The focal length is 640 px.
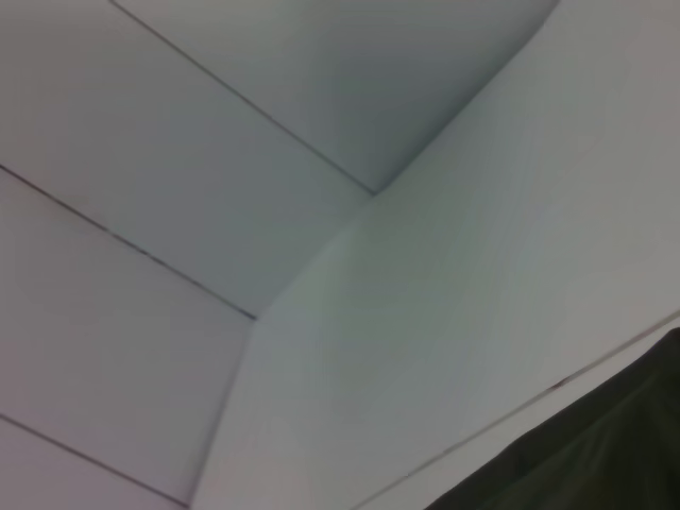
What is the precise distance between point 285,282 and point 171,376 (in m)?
0.250

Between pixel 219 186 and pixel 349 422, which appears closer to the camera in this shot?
pixel 349 422

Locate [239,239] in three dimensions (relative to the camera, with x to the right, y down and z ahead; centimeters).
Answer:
(-18.2, -2.9, 109.5)

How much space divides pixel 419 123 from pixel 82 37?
483mm

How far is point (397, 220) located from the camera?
886mm

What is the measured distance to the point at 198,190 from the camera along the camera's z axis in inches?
40.78

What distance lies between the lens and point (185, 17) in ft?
2.845

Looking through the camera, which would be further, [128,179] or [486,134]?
[128,179]

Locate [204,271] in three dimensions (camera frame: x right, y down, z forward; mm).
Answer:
(-252, 26, 1141)

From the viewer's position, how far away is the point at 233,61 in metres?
0.901

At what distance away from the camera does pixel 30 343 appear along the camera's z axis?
37.47 inches

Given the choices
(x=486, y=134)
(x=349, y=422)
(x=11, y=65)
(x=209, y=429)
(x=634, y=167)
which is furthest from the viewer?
(x=209, y=429)

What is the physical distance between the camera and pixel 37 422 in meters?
0.918

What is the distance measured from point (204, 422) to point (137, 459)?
0.127 metres

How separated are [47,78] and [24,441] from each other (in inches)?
20.14

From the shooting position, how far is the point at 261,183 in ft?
3.358

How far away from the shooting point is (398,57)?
88.8cm

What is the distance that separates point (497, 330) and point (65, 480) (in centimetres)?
68.8

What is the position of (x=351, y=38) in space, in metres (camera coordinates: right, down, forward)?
(0.006, -0.295, 0.875)

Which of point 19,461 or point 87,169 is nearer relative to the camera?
point 19,461

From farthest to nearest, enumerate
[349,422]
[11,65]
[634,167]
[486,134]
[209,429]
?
[209,429] > [11,65] > [486,134] > [349,422] > [634,167]

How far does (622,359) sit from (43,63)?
0.854 metres

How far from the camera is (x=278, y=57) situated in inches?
35.25
